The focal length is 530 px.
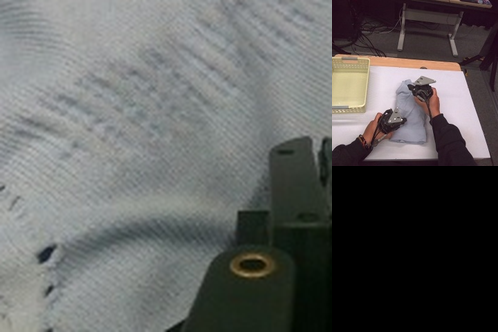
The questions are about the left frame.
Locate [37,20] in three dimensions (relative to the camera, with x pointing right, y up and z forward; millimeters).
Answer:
(-31, 36, 145)

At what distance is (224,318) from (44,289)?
5.3cm

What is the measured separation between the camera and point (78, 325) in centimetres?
10.4

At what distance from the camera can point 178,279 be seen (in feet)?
0.357

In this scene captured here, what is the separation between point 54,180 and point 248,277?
56 mm

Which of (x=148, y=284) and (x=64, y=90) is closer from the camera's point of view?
(x=148, y=284)

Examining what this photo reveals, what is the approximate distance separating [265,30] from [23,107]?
0.217 feet

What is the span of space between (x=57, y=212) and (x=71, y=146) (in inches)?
0.62

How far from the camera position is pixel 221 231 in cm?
11.6

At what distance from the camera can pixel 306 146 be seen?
10.9cm

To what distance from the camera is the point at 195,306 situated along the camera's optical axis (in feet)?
0.224

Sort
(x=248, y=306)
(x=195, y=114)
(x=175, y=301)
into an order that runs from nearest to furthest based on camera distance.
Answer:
1. (x=248, y=306)
2. (x=175, y=301)
3. (x=195, y=114)

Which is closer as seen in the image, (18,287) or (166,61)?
(18,287)

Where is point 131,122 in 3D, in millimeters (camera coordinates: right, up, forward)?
(-7, 10, 125)

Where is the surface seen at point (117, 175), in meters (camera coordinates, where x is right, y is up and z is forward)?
(-0.010, -0.002, 0.118)

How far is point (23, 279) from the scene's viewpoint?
4.35 inches

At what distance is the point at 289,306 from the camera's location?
0.066 metres

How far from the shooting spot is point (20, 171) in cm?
11.8

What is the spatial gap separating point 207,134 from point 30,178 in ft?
0.130

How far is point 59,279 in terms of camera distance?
10.9 cm

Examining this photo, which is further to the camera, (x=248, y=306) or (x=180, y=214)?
(x=180, y=214)

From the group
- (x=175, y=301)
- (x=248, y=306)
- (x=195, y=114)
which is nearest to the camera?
(x=248, y=306)
